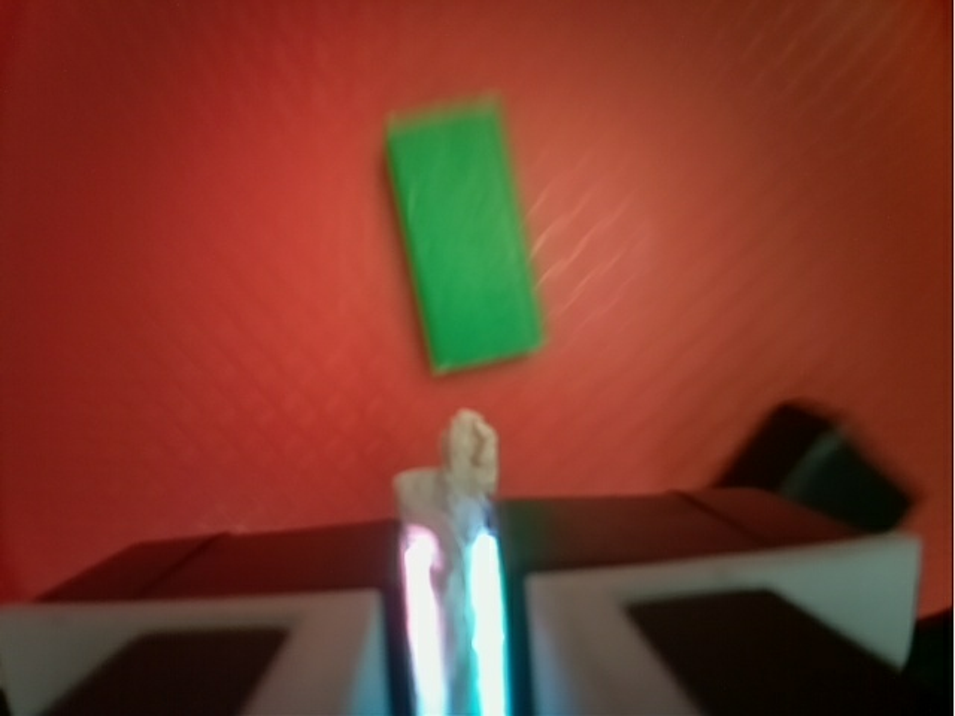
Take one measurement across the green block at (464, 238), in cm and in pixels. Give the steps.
Actual size ≈ 6.7 cm
Endpoints: (438, 108), (491, 364)
Size in pixels = sqrt((491 - 438)^2 + (364 - 108)^2) = 261 px
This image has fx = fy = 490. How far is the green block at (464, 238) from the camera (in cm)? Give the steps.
Depth = focal length * actual size / size in pixels = 490 * 6.7 / 261 = 12.6 cm
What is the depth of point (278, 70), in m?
0.136
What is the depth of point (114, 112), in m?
0.135
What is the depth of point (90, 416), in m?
0.142
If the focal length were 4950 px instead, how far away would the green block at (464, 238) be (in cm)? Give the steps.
Depth = focal length * actual size / size in pixels = 4950 * 6.7 / 261 = 127.1 cm
